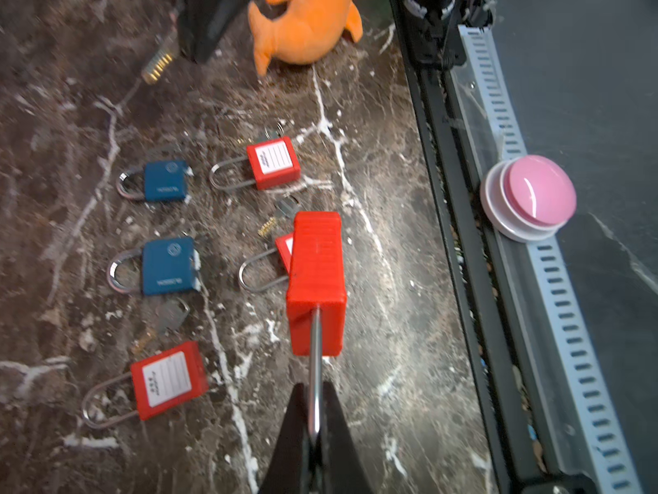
The red padlock seen at (x=314, y=282) and pixel (x=575, y=117) are 45.2 centimeters apart.
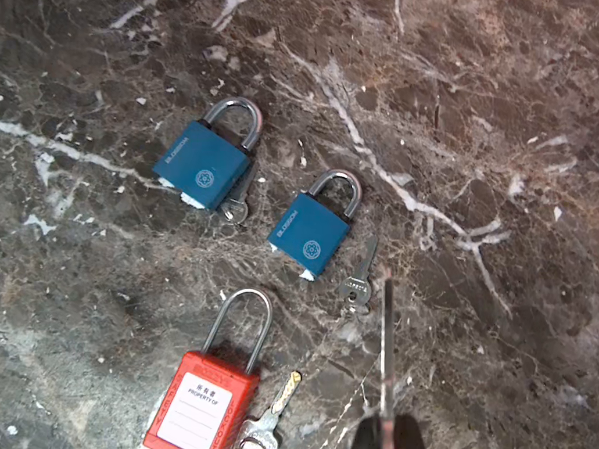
The loose key seen at (x=359, y=284) and the blue padlock seen at (x=310, y=235) are 4.1 centimeters apart.
